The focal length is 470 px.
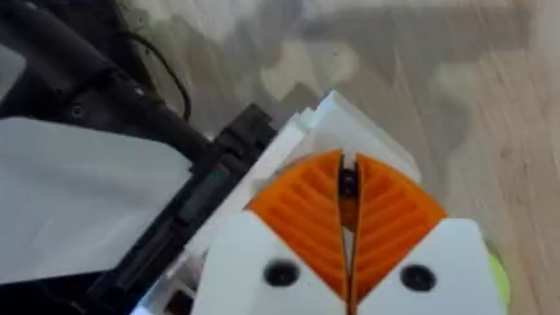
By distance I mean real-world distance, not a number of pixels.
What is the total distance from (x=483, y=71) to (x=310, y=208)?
26.5 centimetres

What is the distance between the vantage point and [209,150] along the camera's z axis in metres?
0.195

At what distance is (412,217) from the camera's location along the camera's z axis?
0.138 m

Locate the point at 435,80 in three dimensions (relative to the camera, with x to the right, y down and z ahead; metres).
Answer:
(0.122, -0.060, 0.358)

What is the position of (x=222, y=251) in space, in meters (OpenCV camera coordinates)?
(-0.015, 0.025, 0.128)

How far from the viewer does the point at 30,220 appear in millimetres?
154

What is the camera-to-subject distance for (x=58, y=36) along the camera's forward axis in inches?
7.95

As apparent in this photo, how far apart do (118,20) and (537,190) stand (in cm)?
36.5

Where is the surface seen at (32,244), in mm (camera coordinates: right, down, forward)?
(-78, 28, 161)

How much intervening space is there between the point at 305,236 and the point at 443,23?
273 millimetres

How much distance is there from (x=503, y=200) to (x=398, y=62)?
14.5cm

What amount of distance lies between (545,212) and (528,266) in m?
0.051

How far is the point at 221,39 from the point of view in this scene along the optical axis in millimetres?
380

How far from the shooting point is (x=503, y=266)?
38.7 centimetres

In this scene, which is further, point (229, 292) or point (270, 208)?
point (270, 208)

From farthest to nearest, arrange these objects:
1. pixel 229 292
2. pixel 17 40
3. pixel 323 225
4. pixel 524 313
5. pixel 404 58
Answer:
pixel 524 313 → pixel 404 58 → pixel 17 40 → pixel 323 225 → pixel 229 292

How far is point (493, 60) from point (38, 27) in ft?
0.982

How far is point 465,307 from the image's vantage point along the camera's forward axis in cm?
10.4

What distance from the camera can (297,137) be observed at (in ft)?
0.617

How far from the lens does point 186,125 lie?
21.2cm

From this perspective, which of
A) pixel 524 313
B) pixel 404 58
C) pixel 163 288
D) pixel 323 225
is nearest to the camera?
pixel 323 225

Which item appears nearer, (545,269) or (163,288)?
(163,288)
